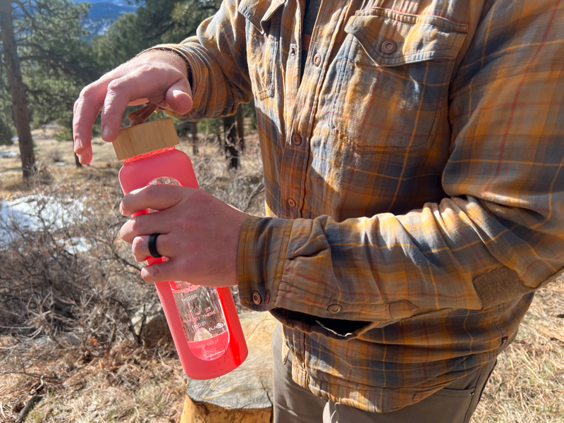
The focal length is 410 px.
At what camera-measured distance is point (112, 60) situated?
12.9m

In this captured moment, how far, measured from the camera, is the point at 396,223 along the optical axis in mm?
770

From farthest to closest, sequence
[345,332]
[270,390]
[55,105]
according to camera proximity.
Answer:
[55,105], [270,390], [345,332]

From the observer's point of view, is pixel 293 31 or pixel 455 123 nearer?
pixel 455 123

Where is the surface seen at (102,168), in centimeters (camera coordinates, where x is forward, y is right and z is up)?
(1768, -776, 187)

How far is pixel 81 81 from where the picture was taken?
42.0 ft

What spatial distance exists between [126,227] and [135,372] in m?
2.76

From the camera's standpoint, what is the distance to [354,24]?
2.99 ft

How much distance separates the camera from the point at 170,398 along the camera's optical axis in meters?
2.87

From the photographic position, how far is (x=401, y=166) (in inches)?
36.0

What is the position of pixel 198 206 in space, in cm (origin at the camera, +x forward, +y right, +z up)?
(79, -16, 1)

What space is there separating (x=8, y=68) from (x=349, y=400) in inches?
612

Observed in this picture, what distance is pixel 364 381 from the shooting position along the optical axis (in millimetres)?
1034

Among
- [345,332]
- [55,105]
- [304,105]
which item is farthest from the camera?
[55,105]

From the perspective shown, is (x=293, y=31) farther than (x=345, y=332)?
Yes

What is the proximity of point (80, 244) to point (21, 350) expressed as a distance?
1569 millimetres

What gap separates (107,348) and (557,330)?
349cm

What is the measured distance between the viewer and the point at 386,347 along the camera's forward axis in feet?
3.32

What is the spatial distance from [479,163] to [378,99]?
25cm

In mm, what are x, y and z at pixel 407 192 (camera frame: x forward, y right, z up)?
(950, 286, 43)

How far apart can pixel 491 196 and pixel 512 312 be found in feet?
1.59

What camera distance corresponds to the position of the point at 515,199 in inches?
27.1

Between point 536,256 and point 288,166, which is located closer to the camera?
point 536,256
